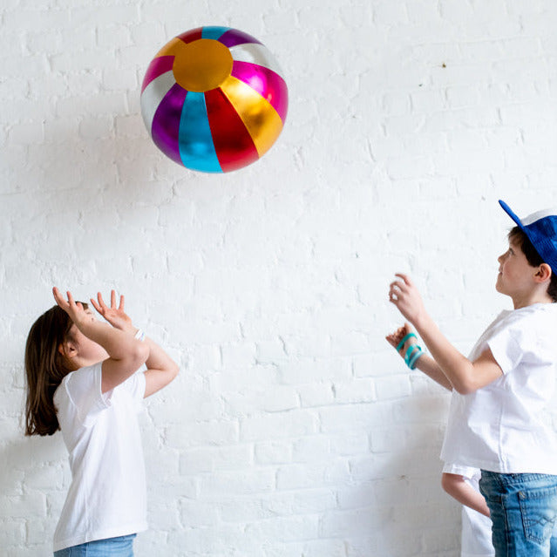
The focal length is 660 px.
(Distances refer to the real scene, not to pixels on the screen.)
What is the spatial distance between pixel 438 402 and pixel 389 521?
0.37m

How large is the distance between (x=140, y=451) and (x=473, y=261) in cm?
106

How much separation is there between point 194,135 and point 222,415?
804 millimetres

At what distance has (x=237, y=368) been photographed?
1.86 m

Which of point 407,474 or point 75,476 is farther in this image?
point 407,474

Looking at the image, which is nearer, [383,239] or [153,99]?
[153,99]

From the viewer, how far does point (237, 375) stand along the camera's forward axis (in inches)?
73.0

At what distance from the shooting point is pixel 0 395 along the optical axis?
5.95 feet

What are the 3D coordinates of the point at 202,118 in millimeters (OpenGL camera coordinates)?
(-166, 351, -1443)

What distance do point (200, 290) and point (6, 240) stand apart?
0.55 meters

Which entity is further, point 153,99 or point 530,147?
point 530,147

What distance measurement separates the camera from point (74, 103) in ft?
6.06

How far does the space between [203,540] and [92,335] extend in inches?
31.3

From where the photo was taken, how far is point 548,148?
1.91 metres

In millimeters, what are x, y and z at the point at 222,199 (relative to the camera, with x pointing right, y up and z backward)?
(-158, 225, -1865)

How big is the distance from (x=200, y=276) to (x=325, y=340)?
40cm

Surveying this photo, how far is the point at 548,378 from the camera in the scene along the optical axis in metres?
1.49

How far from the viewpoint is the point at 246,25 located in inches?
74.0

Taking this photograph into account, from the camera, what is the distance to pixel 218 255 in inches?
73.2

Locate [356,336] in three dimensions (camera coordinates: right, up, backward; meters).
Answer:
(0.22, -0.16, -1.88)

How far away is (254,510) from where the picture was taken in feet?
6.09
